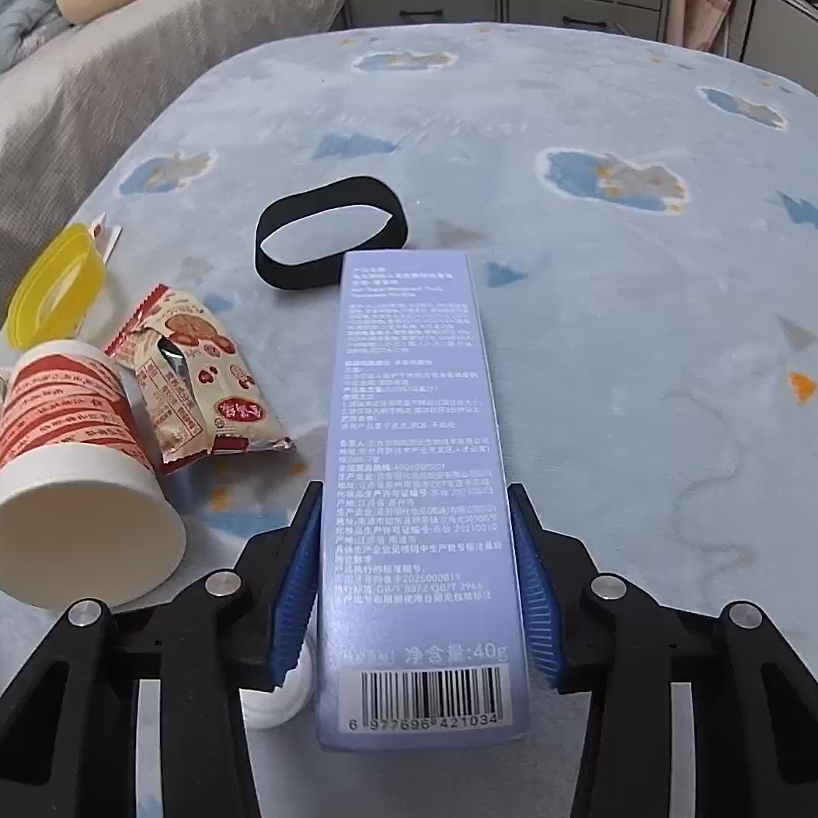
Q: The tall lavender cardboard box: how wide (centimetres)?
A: 4
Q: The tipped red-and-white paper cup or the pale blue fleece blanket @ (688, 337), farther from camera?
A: pale blue fleece blanket
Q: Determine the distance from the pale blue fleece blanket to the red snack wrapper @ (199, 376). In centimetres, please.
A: 19
